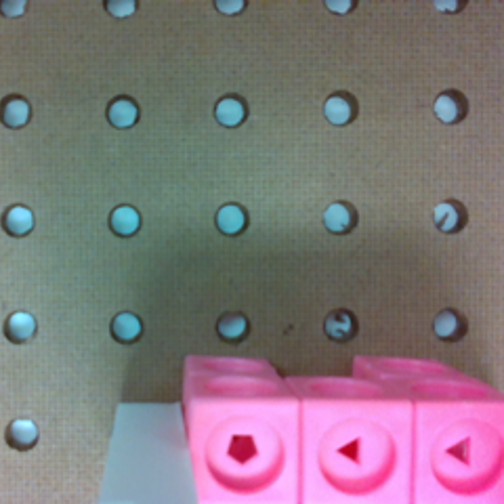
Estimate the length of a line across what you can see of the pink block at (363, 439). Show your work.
Real size ≈ 1.9 cm
Opposite edges: (303, 439), (410, 439)
Size in pixels = 410 − 303 = 107 px
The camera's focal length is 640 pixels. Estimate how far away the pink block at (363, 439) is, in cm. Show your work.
Distance from the camera = focal length × real size / size in pixels = 640 × 1.9 / 107 = 11.4 cm
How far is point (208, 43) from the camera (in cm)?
14.6
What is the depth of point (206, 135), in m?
0.147
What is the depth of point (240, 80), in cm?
14.7
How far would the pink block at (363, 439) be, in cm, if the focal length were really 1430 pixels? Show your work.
Distance from the camera = focal length × real size / size in pixels = 1430 × 1.9 / 107 = 25.4 cm
